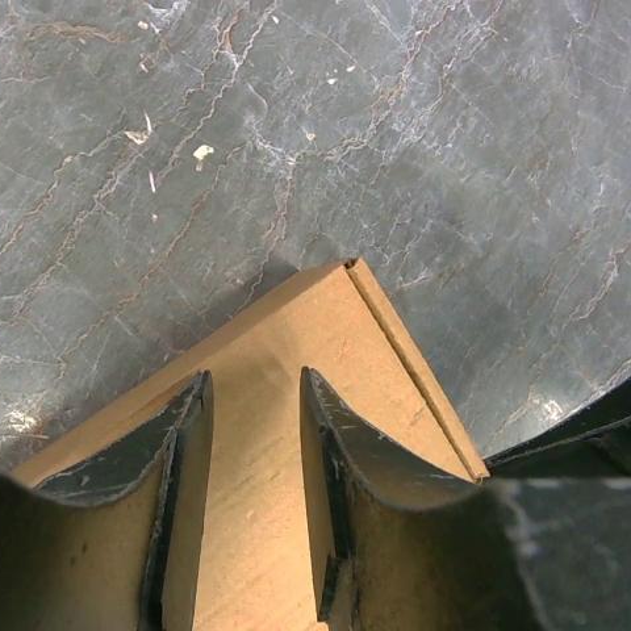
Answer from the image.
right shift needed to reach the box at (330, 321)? Yes.
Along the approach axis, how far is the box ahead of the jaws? 23 millimeters.
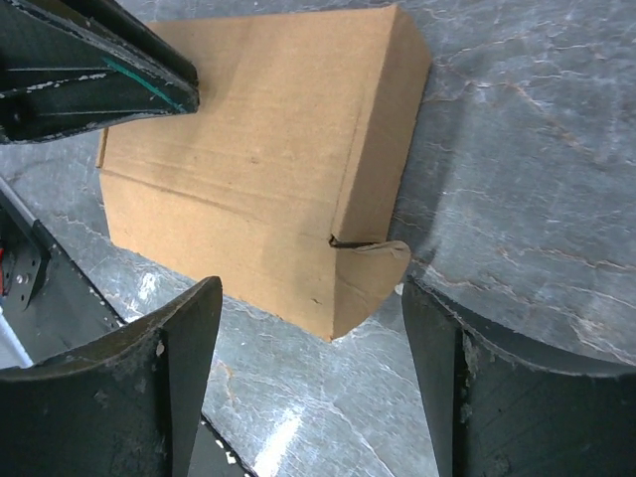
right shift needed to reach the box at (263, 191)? No.
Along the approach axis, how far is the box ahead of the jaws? 46 millimeters.
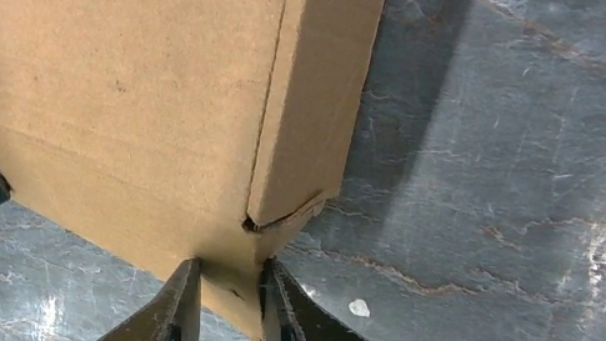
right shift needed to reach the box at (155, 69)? No.
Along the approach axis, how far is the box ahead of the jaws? 35 millimeters.
